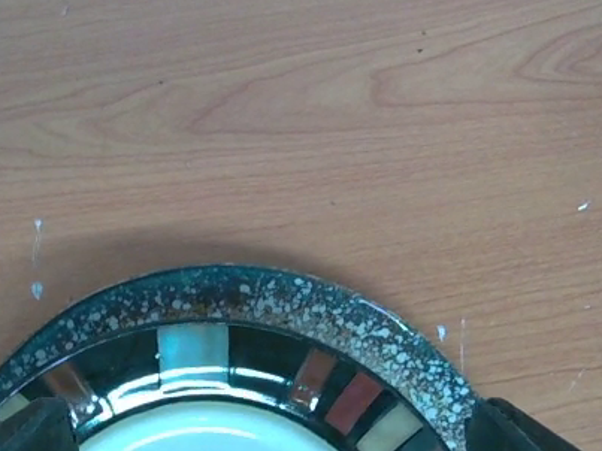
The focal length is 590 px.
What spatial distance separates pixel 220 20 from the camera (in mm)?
338

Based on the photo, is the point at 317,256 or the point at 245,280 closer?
the point at 245,280

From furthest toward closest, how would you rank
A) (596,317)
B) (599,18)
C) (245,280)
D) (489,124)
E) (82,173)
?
(599,18), (489,124), (596,317), (82,173), (245,280)

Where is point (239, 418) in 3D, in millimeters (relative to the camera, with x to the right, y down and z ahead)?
(-25, 77, 231)

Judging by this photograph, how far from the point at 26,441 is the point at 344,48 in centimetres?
30.7

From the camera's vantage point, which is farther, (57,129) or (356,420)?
(57,129)

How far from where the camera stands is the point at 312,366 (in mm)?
229

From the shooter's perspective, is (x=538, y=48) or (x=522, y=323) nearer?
(x=522, y=323)

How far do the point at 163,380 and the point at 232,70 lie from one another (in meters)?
0.182

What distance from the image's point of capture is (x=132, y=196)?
0.994 feet

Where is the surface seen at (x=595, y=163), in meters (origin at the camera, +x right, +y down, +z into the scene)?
(0.171, -0.036, 0.350)

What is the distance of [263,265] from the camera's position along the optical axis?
0.304 meters

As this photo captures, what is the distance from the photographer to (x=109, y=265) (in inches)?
11.49

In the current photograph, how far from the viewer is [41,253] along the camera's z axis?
0.288 metres

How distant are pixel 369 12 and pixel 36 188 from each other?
0.218 metres

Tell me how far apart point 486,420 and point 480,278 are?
0.795 ft

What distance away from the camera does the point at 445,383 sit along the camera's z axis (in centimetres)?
28.4

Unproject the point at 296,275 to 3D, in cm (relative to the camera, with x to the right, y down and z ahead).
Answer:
(-0.3, 2.4, 28.3)

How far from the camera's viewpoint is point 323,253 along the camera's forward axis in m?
0.311

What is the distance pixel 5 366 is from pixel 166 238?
0.097 metres

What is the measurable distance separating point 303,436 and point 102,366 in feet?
0.273

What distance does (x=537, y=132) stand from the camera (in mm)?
350

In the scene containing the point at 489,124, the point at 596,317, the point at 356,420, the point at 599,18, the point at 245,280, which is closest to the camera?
the point at 356,420
